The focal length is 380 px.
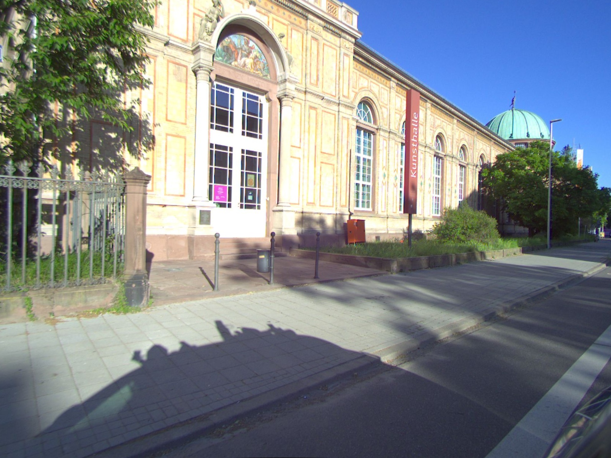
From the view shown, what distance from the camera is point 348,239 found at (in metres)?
17.0

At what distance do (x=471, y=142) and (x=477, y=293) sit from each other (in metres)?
27.3

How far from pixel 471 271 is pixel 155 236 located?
370 inches

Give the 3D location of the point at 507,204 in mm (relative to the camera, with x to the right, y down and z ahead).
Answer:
(18578, -2170, 36132)

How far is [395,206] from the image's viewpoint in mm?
22616

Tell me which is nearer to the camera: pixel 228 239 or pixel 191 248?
pixel 191 248

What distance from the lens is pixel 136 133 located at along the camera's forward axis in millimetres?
10489

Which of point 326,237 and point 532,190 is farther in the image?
point 532,190

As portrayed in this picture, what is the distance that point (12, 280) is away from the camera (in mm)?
5135

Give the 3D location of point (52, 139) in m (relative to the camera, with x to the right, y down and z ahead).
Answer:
(-6.26, -2.14, 9.00)

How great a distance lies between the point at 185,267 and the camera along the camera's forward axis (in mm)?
9591

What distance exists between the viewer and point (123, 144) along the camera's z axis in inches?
406

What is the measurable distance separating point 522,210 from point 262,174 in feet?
81.6

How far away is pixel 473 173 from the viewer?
32.9 m

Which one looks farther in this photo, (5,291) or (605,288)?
(605,288)

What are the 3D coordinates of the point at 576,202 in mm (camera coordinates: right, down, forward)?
(20796, -1974, 30475)

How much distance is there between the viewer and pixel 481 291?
8.49m

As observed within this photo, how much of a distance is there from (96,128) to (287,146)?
21.5 ft

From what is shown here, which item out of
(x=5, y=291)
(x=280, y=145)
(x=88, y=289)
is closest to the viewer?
(x=5, y=291)

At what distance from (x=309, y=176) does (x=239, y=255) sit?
16.7ft

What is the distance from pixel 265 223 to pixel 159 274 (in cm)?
630

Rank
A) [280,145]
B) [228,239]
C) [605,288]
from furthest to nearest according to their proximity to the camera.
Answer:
1. [280,145]
2. [228,239]
3. [605,288]

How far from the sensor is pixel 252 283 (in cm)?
773
